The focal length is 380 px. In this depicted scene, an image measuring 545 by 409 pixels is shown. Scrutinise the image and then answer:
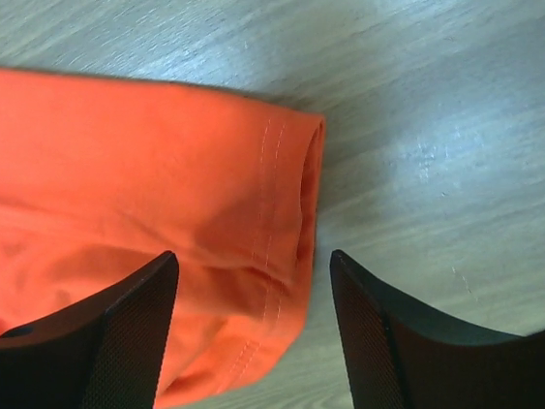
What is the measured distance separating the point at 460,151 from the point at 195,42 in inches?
4.32

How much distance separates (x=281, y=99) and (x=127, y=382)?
10.9cm

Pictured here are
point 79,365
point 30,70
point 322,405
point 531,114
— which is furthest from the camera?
point 322,405

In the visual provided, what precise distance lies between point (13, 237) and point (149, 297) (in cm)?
11.8

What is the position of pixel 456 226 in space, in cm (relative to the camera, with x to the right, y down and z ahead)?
(7.7, 0.9, 15.8)

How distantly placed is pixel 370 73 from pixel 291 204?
2.24 inches

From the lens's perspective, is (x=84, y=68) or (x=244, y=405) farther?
(x=244, y=405)

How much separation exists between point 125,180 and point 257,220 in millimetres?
63

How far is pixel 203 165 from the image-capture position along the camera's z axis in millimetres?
157

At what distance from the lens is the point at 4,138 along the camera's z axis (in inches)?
6.81

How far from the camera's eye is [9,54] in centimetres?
15.7

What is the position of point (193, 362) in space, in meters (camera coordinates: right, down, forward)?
(-0.041, 0.082, 0.194)

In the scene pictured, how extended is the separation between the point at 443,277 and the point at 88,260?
0.16 m

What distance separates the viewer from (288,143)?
0.14 metres

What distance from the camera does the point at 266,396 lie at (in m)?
0.22

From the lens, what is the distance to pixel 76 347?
0.07m

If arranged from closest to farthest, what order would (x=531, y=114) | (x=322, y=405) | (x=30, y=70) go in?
(x=531, y=114) < (x=30, y=70) < (x=322, y=405)

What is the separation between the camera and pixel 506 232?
0.16 meters

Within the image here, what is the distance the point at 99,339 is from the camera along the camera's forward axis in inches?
3.19

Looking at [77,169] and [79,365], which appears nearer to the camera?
[79,365]

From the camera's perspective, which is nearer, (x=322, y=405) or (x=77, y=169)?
(x=77, y=169)

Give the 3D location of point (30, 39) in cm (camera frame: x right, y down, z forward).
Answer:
(-9.9, -6.8, 15.3)

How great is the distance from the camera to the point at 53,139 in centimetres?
16.9
